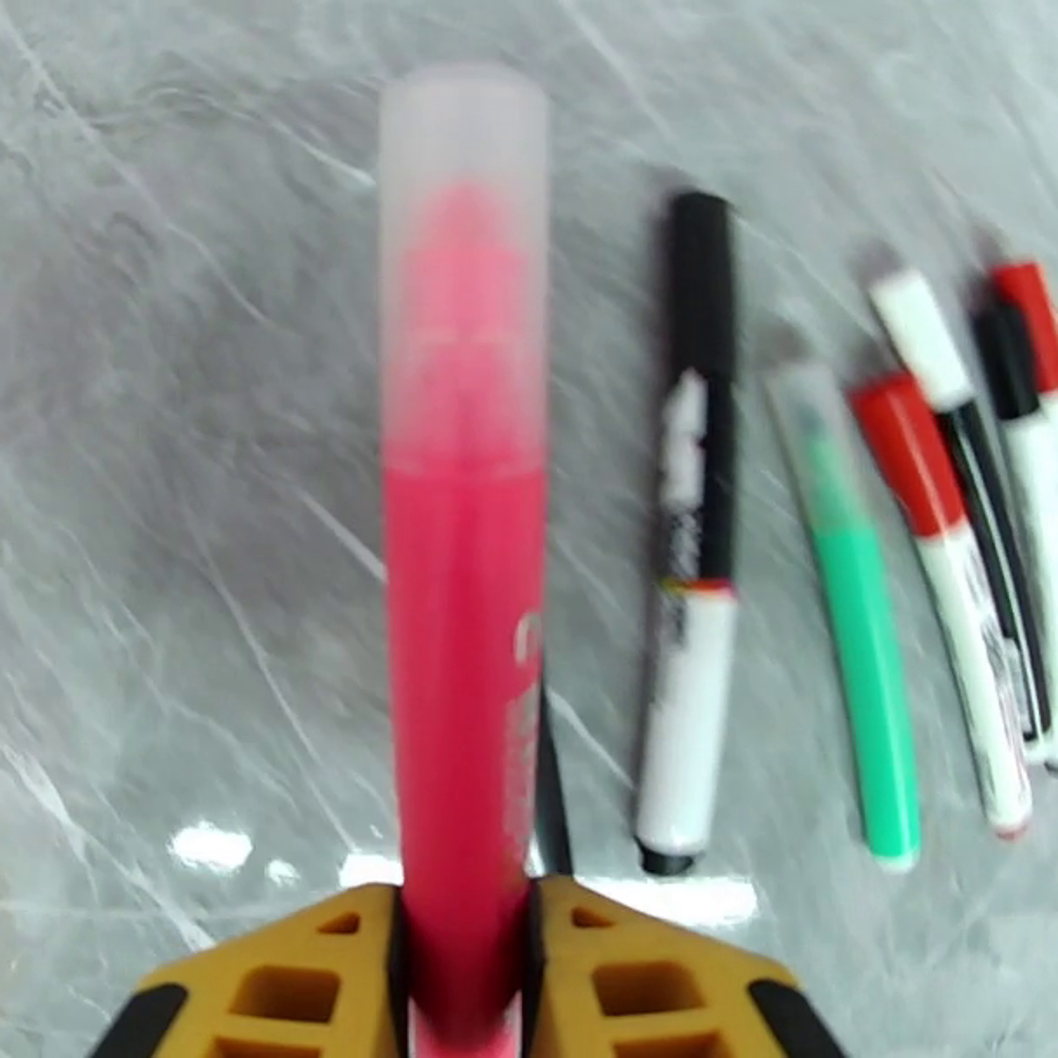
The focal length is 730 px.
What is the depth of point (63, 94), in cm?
12.6
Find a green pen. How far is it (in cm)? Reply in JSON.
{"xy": [808, 402], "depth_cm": 14.1}
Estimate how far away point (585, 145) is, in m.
0.140
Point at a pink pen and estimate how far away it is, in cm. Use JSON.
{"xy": [460, 126], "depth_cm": 5.2}
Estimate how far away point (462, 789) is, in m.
0.068
